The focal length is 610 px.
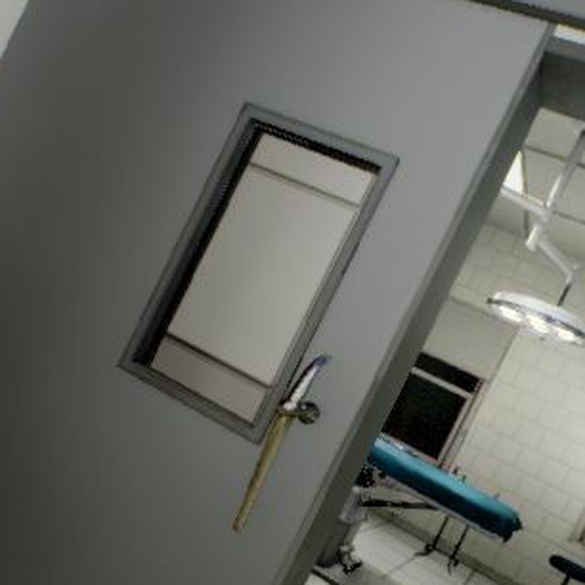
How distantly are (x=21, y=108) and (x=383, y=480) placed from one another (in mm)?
2576

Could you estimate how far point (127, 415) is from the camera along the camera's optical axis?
5.16 ft

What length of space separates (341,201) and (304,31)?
43 cm

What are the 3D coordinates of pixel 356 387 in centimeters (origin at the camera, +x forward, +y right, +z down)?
(136, 15, 22)

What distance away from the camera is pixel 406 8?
1.57 meters

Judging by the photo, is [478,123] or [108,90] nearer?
[478,123]

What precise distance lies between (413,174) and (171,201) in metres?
0.64

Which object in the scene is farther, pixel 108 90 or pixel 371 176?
pixel 108 90

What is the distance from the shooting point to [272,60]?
1.68 meters

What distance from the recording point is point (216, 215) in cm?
167

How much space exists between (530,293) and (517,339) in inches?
19.6

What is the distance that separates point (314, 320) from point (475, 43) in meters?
0.73

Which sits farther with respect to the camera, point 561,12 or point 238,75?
point 238,75

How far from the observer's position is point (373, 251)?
4.69 feet

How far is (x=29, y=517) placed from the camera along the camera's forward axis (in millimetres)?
1608

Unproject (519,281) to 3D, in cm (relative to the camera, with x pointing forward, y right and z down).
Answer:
(624, 238, -9)

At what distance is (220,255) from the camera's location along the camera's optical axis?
1.68 meters

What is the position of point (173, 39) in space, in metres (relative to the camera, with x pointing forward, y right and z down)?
(1.83, -0.30, -0.65)

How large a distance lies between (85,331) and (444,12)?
118 centimetres

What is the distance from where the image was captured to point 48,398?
1.68m

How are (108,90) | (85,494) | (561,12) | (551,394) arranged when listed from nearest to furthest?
(561,12)
(85,494)
(108,90)
(551,394)

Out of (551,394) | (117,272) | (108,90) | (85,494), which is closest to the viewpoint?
(85,494)

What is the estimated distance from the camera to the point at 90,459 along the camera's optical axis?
1582 mm
